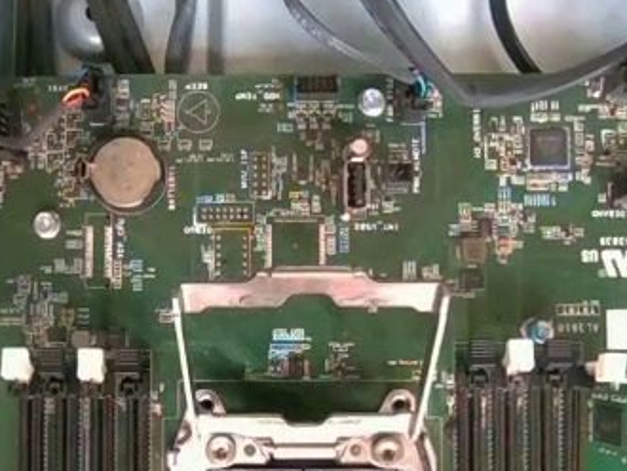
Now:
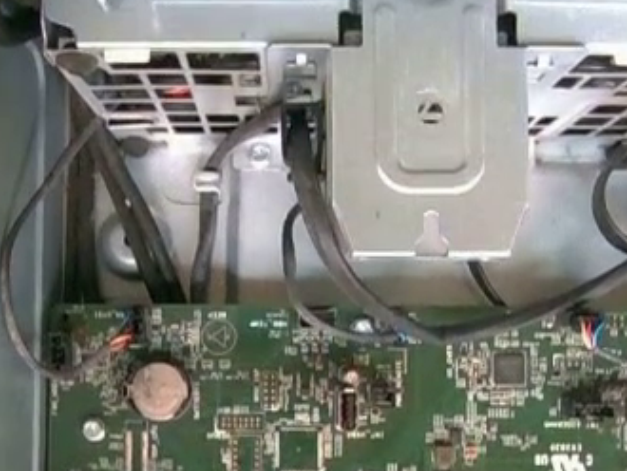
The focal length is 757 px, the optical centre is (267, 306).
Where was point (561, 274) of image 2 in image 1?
[606, 41]
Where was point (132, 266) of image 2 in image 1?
[96, 46]
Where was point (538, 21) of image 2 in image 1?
out of view
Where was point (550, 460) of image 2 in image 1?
[599, 256]
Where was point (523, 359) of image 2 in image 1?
[565, 136]
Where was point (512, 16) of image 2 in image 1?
out of view
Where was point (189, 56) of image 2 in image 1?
out of view
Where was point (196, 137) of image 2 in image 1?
out of view
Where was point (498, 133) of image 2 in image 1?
out of view
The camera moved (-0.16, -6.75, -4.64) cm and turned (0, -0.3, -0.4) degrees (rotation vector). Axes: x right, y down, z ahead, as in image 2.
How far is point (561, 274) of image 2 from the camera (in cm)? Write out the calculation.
In image 1: (606, 41)
Lens distortion: small
Corrected for the turn = (606, 41) rotated by (0, 0.3, 0.4) degrees = (613, 43)
Shift in y = 43 - 274 = -231 px
Pixels from centre = 43 - 306 = -263 px
Depth = (focal length · move down - pixels from centre · move ahead) / shift = (757 · (-6.75) - (-263) · (-4.64)) / (-231) = (-5109.75 - 1220.32) / (-231) = -6330.07 / (-231) = 27.4 cm
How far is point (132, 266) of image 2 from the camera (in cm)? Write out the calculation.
In image 1: (96, 46)
Lens distortion: small
Corrected for the turn = (96, 46) rotated by (0, 0.3, 0.4) degrees = (102, 45)
Shift in y = 45 - 266 = -221 px
Pixels from centre = 45 - 306 = -261 px
Depth = (focal length · move down - pixels from centre · move ahead) / shift = (757 · (-6.75) - (-261) · (-4.64)) / (-221) = (-5109.75 - 1211.04) / (-221) = -6320.79 / (-221) = 28.6 cm
